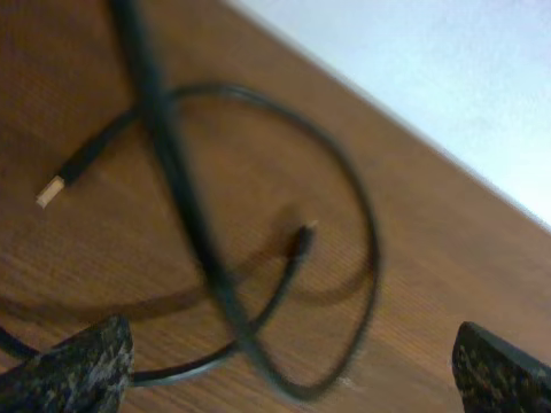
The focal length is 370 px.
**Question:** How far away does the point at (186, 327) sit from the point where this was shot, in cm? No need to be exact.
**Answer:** ~19 cm

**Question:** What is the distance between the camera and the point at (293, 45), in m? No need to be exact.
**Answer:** ~0.26 m

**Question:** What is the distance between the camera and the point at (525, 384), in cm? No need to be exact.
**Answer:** ~7 cm

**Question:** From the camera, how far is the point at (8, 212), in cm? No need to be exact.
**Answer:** ~18 cm

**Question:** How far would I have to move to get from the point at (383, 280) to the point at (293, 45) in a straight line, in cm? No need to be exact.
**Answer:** ~17 cm

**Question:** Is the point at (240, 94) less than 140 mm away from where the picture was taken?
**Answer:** no

